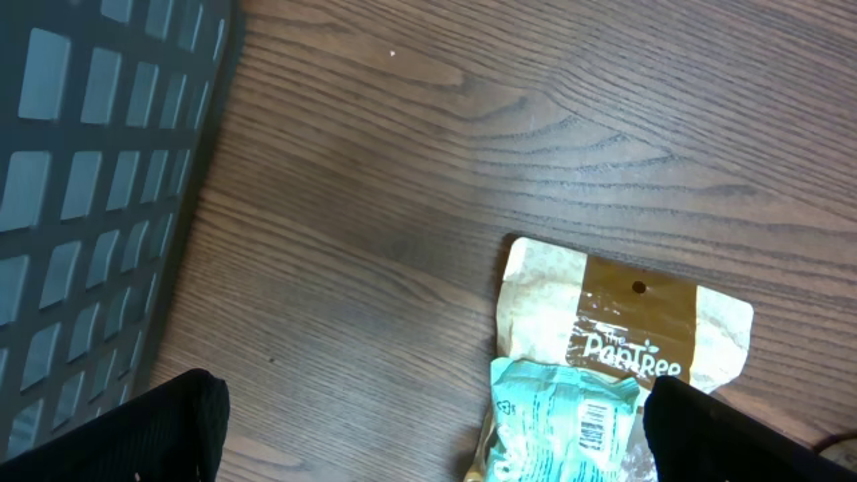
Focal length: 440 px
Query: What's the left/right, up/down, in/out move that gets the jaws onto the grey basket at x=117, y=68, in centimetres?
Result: 10.9 cm to the left, 6.0 cm up, 9.1 cm forward
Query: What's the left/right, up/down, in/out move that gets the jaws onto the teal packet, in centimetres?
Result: 7.4 cm to the right, 11.4 cm down, 10.1 cm forward
